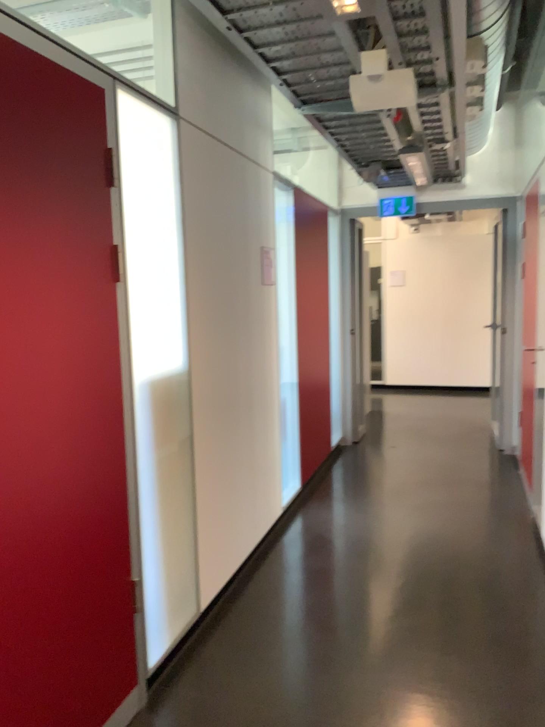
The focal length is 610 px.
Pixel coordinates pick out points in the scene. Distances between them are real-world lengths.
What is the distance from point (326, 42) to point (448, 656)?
2.35 m

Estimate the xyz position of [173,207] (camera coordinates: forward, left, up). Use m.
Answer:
(2.40, 0.39, 0.60)

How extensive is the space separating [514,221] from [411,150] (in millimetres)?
1315

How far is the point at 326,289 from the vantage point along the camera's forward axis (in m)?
4.97

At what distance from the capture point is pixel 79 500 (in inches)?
71.2

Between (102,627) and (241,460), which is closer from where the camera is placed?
(102,627)

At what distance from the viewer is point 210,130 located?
2.71 metres

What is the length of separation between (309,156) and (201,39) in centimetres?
210

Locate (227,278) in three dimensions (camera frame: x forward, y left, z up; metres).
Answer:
(2.93, 0.22, 0.40)

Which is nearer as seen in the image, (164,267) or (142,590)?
(142,590)

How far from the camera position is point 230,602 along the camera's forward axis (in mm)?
2848

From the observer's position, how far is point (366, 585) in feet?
9.78

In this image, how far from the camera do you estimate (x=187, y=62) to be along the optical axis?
250 cm

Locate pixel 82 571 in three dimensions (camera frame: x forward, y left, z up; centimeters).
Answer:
(182, 57, -63)

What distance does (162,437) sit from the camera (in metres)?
2.32

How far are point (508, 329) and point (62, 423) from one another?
13.4 ft

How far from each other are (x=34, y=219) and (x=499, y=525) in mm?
3210

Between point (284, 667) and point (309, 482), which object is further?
point (309, 482)

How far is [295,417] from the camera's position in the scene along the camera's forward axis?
4.16 meters

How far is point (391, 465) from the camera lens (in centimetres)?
498

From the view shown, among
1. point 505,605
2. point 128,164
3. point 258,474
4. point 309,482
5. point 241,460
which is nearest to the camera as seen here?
point 128,164

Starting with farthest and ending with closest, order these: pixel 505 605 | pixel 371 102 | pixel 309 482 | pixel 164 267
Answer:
1. pixel 309 482
2. pixel 505 605
3. pixel 371 102
4. pixel 164 267

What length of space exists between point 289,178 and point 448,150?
1086 mm
